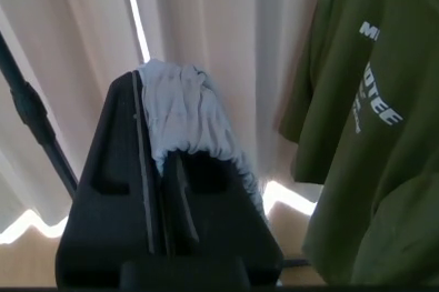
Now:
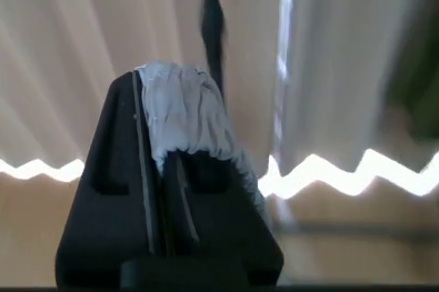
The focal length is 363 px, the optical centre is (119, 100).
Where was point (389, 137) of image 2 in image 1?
[279, 166]
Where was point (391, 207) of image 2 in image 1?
[291, 233]
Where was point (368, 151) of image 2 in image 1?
[264, 180]
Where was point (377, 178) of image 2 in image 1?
[277, 204]
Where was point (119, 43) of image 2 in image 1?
out of view
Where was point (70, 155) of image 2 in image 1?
out of view
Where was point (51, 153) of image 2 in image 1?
out of view
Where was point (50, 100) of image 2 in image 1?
out of view
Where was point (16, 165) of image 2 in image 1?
out of view
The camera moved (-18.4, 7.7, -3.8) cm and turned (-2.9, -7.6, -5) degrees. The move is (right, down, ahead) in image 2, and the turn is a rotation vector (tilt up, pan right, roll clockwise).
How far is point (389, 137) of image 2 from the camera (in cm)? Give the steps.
Same point in image 1: (279, 166)
Lens distortion: too large to triangulate
Estimated depth ≈ 98.4 cm
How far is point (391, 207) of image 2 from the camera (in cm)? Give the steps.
Same point in image 1: (291, 233)
Lens distortion: too large to triangulate
Estimated depth ≈ 102.3 cm
